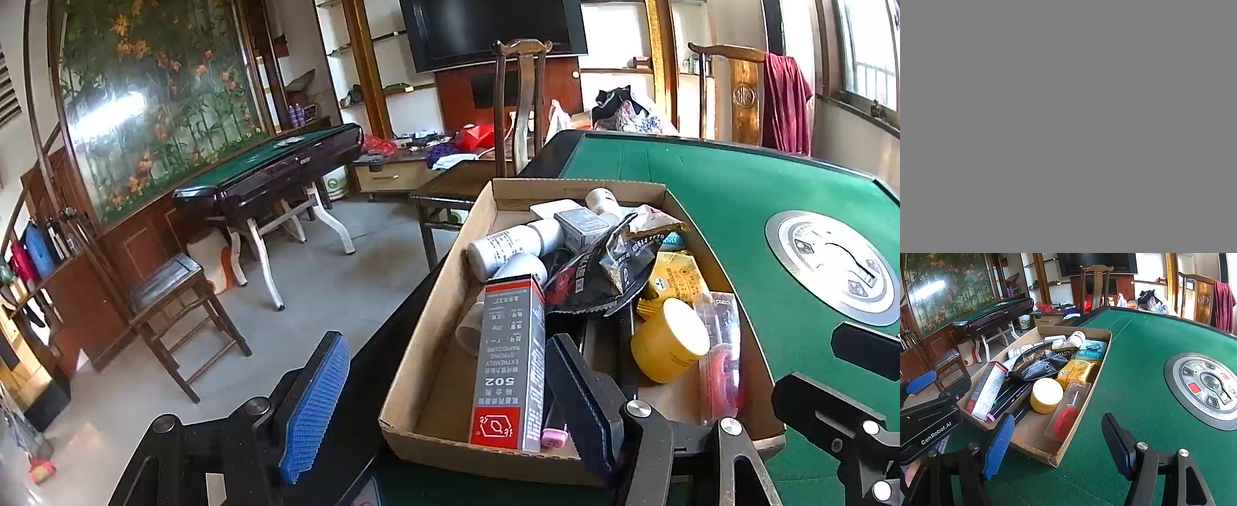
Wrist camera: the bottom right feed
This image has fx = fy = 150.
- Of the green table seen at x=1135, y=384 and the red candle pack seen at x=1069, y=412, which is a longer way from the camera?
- The green table.
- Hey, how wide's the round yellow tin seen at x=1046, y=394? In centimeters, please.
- About 3.9 cm.
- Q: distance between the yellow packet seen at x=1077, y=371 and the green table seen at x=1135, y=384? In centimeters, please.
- About 10.4 cm.
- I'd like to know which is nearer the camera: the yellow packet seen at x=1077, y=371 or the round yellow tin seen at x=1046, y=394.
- The round yellow tin.
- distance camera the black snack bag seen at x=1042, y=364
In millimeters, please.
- About 243 mm.
